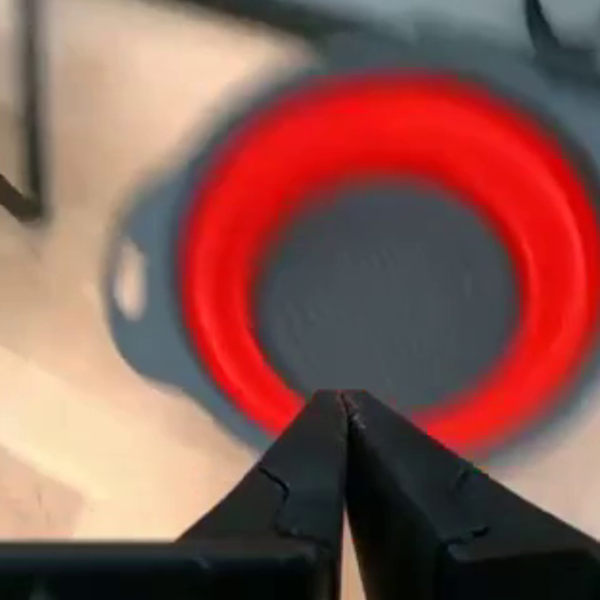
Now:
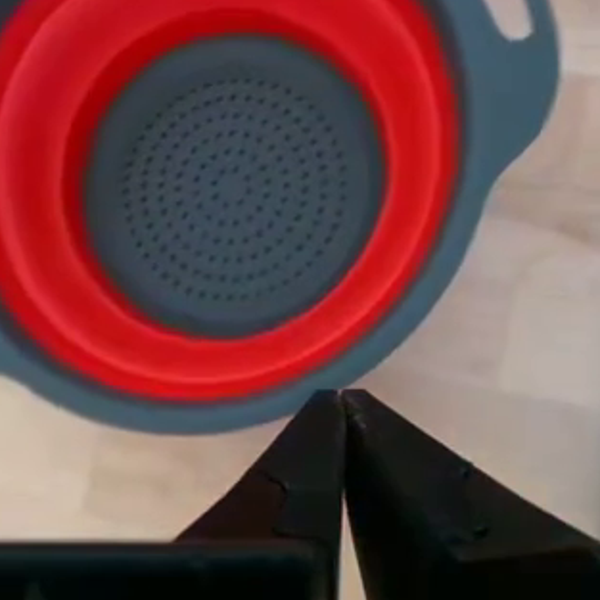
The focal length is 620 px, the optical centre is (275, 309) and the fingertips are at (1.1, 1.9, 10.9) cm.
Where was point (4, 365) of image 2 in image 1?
[187, 385]
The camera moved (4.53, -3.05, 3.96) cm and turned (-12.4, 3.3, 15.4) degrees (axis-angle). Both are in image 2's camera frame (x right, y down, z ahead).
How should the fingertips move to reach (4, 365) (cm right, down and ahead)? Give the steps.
Match in image 1: (187, 385)
Lens distortion: small
Corrected for the turn = (187, 385) rotated by (12.4, -3.3, -15.4) degrees = (157, 277)
Parallax in x = 157 − 4 = 153 px
Pixels from centre = 157 − 275 = -118 px
Depth = (focal length × move right − pixels from centre × move ahead) ÷ parallax = (620 × 4.53 − (-118) × 3.96) ÷ 153 = (2808.6 − (-467.28)) ÷ 153 = 3275.88 ÷ 153 = 21.4 cm
Right of the camera = (x − centre x) × depth ÷ focal length = (4 − 275) × 21.4 ÷ 620 = -9.4 cm
Down from the camera = (y − centre y) × depth ÷ focal length = (365 − 309) × 21.4 ÷ 620 = 1.9 cm
From the fingertips = (right, down, depth) − fingertips = (-9.4, 1.9, 21.4) − (1.1, 1.9, 10.9) = (-10.5, 0.0, 10.5) cm
Is that point where the fingertips would close? no
